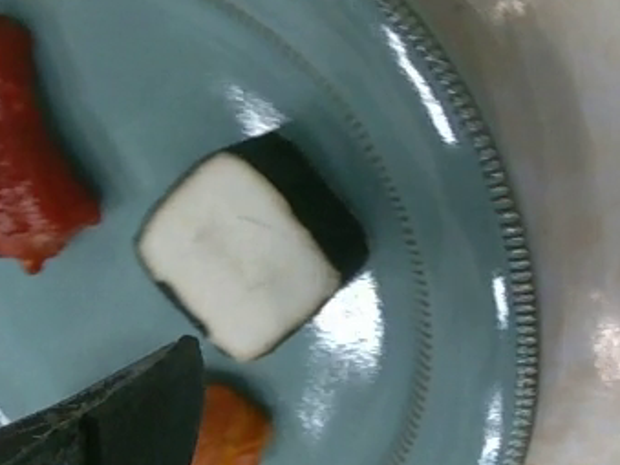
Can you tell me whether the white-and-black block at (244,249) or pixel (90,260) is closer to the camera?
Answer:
The white-and-black block at (244,249).
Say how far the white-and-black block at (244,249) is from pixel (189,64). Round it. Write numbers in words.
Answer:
Five centimetres.
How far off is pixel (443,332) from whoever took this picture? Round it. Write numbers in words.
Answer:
Eighteen centimetres.
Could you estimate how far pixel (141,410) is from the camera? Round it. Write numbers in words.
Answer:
Twelve centimetres.
